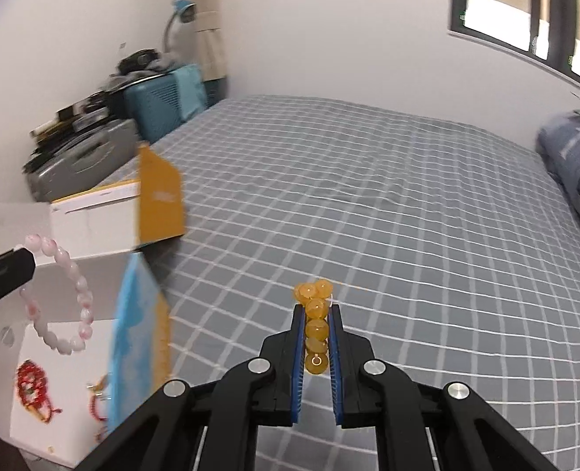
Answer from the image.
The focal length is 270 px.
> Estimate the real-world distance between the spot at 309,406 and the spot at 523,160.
Around 105.0cm, point to point.
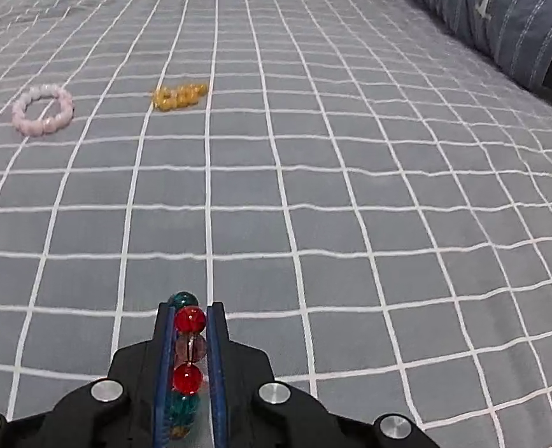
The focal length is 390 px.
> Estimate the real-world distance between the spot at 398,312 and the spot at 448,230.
Around 8.4cm, point to point.
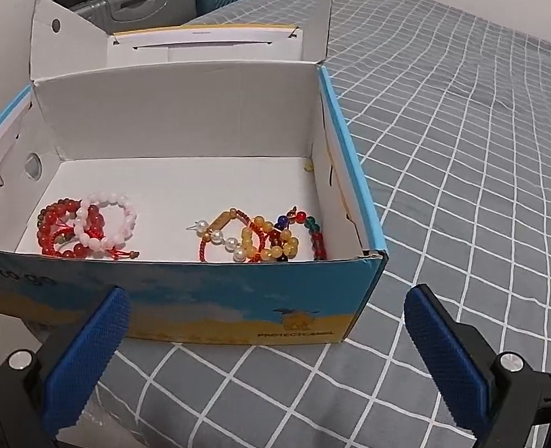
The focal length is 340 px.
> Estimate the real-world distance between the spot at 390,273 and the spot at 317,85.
Around 20.0cm, point to point.
